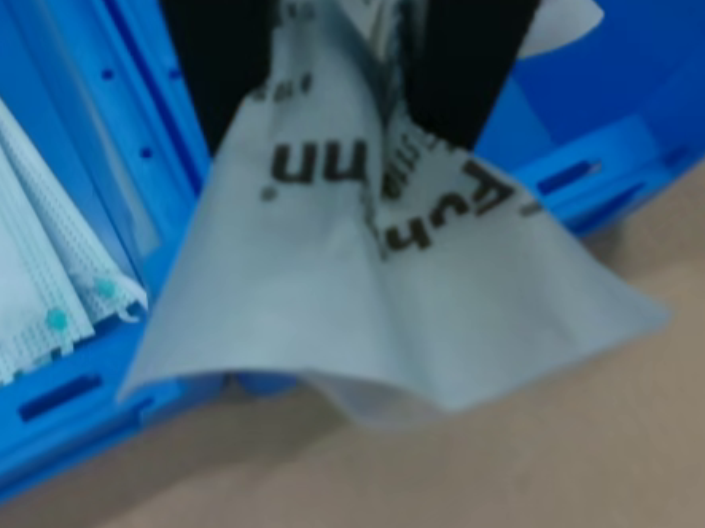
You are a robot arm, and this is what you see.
What distance is point <484, 441> from the camera at?
30.9 cm
What distance separates point <159, 80> from the camera?
21.8 cm
Can you measure point <159, 80> to point <640, 395>?
18.7 cm
How far does the camera sit from point <457, 433>?
30.9 cm
Range to point <605, 252>?
34.1 cm
How far off is point <83, 484> from point <484, 441>?
12.3 cm
quick q: point <640, 395> under 13 cm from the cam?
No
